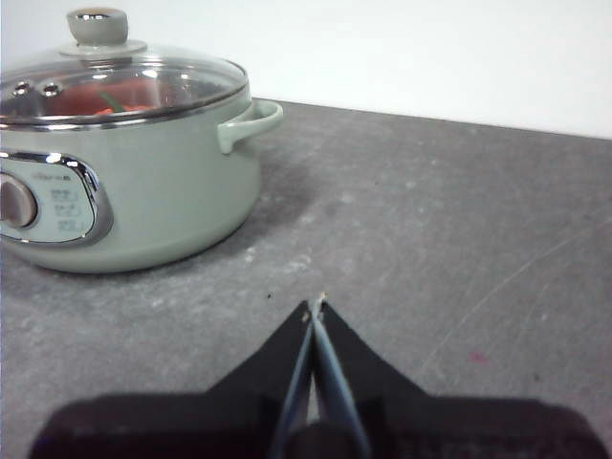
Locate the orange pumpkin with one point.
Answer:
(125, 98)

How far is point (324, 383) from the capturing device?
0.346ft

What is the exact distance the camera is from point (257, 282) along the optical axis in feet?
1.180

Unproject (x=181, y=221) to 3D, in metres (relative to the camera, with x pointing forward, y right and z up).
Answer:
(0.341, -0.105, 0.005)

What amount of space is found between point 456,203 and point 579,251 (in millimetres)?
128

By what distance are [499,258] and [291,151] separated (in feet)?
1.071

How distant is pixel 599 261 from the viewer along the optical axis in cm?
38.9

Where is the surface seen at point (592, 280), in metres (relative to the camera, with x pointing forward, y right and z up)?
(0.364, 0.234, -0.044)

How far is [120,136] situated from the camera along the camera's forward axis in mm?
292

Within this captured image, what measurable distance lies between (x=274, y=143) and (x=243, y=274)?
0.313 m

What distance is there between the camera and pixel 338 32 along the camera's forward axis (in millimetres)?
731

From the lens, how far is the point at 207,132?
1.079 ft

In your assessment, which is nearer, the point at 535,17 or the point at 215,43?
the point at 535,17

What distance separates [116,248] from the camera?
32.7 centimetres

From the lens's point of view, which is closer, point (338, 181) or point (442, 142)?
point (338, 181)

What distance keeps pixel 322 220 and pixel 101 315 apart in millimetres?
221

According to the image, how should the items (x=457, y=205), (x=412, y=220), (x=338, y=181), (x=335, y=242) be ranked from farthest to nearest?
(x=338, y=181)
(x=457, y=205)
(x=412, y=220)
(x=335, y=242)

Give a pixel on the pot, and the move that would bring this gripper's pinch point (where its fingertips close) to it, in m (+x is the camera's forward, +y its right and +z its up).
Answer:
[144, 191], offset (0.182, -0.123, 0.052)

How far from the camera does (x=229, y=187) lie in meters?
0.365
